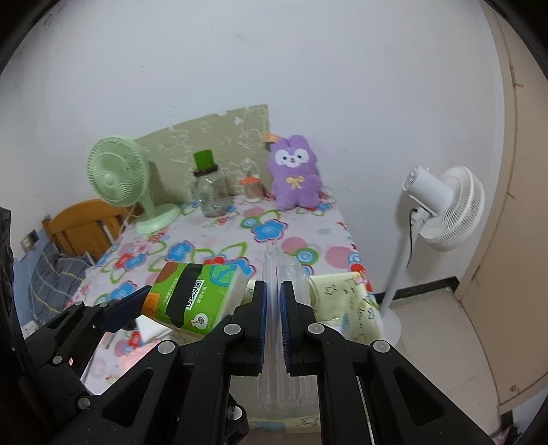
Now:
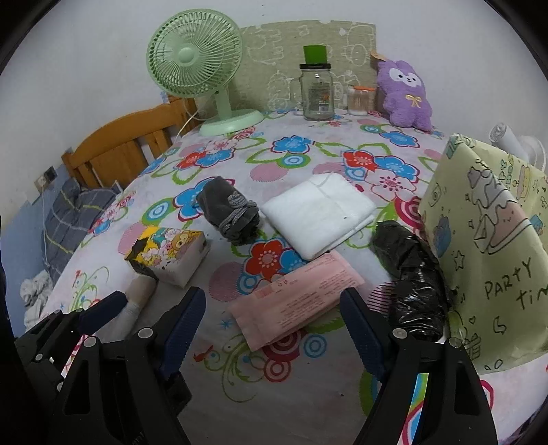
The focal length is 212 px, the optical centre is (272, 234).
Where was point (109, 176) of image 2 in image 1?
[81, 246]
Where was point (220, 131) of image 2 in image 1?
[148, 230]
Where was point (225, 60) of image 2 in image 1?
[136, 182]
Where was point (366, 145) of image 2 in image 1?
[229, 247]
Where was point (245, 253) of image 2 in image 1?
[129, 335]
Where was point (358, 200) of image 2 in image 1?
hidden
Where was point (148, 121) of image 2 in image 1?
[104, 208]
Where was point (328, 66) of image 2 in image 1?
[215, 168]
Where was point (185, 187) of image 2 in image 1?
[115, 286]
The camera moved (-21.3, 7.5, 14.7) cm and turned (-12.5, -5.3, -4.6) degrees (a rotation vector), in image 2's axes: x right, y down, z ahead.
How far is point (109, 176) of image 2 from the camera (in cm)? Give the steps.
In image 1: (81, 246)
Lens distortion: too large to triangulate
Estimated depth ≈ 77.6 cm
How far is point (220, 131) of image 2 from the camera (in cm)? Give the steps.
In image 1: (148, 230)
Lens distortion: too large to triangulate
Estimated depth ≈ 44.5 cm
